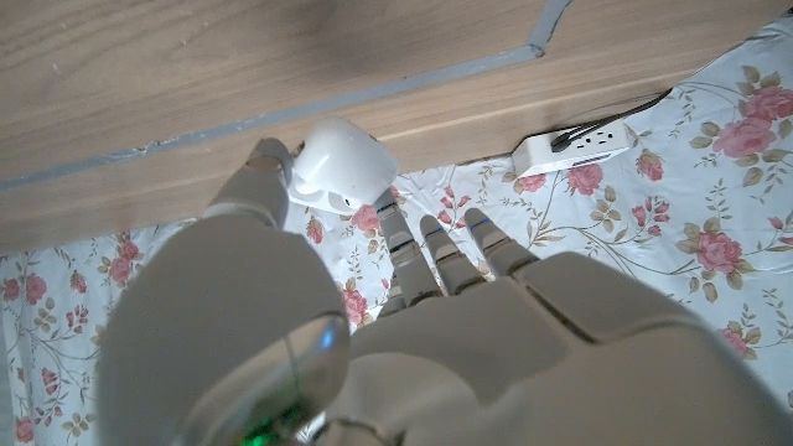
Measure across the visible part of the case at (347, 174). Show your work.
Real size ≈ 4.5 cm
Opposite edges: (301, 151), (383, 192)
Apparent size = √((383 − 301)² + (192 − 151)²) = 92 px
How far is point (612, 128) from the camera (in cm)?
39.6
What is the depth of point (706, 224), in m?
0.420
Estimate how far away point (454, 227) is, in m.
0.488
